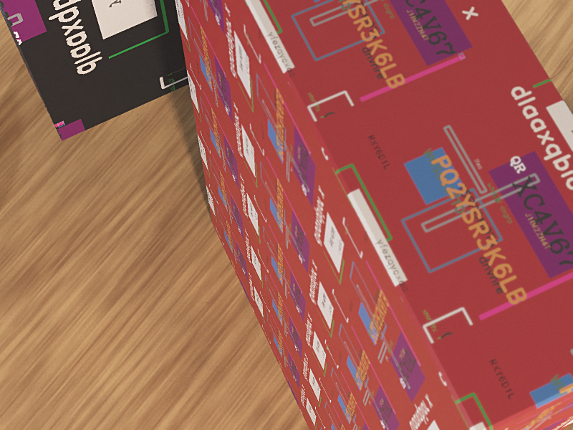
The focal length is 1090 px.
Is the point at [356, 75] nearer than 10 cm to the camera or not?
no
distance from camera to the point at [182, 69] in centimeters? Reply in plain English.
In camera coordinates, the point at [182, 69] has a depth of 57.8 cm.
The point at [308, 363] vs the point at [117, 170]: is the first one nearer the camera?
yes
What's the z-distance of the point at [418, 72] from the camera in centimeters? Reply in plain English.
Relative to the camera, the point at [418, 72] sits at a depth of 25.2 cm.
